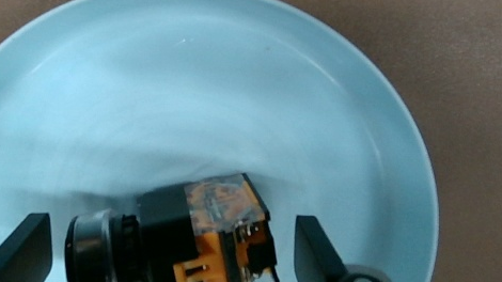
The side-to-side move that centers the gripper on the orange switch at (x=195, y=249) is 0.4 inches to the right.
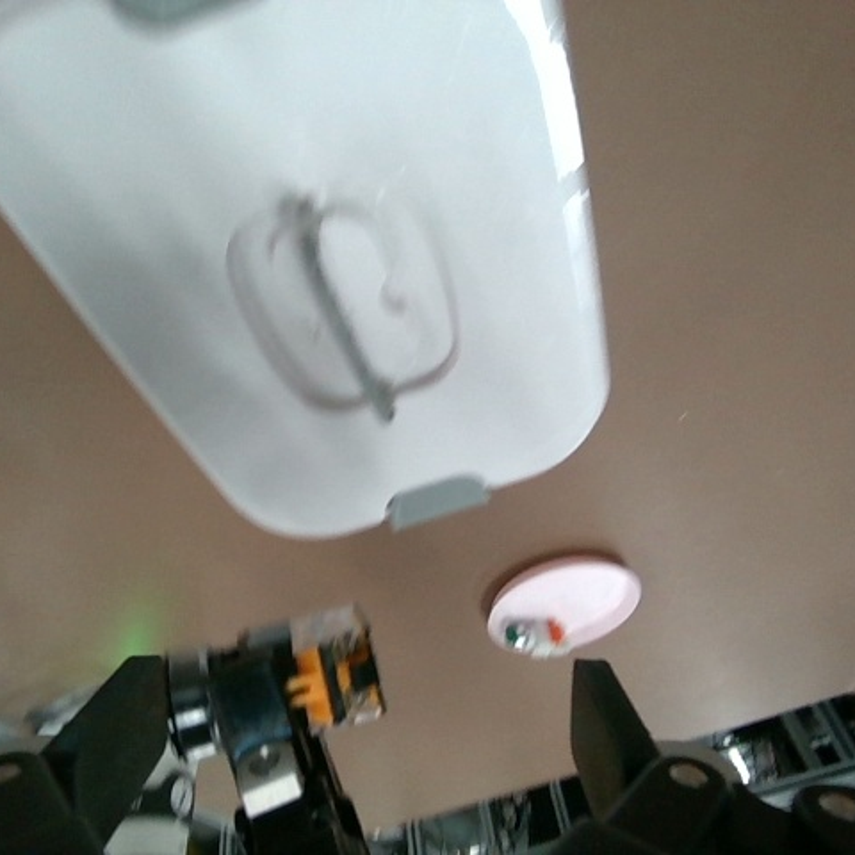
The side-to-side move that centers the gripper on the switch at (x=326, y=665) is 0.7 inches to the left.
